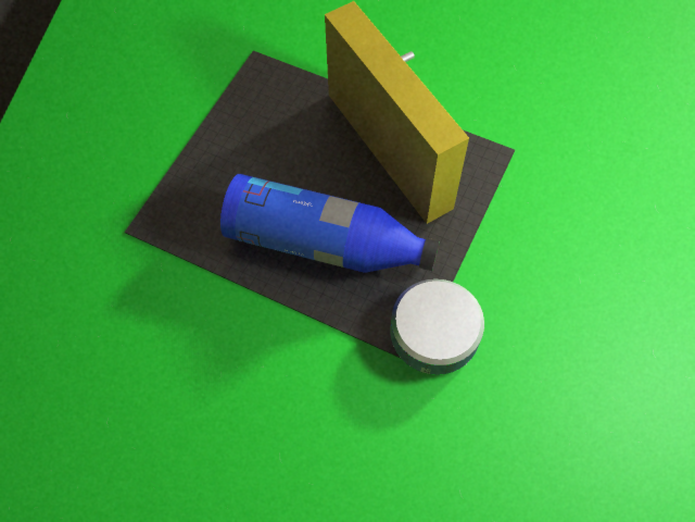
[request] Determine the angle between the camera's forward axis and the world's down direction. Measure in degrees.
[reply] 27°
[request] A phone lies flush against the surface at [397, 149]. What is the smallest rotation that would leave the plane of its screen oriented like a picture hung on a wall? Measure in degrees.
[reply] 0°
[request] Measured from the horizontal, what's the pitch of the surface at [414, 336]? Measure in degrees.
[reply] 0°
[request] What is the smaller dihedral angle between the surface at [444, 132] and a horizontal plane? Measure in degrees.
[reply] 0°
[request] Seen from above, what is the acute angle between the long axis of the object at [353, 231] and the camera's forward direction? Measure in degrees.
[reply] 72°
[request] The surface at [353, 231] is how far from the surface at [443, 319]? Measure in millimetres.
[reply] 116 millimeters
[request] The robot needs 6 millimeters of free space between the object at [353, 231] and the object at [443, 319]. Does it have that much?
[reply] yep
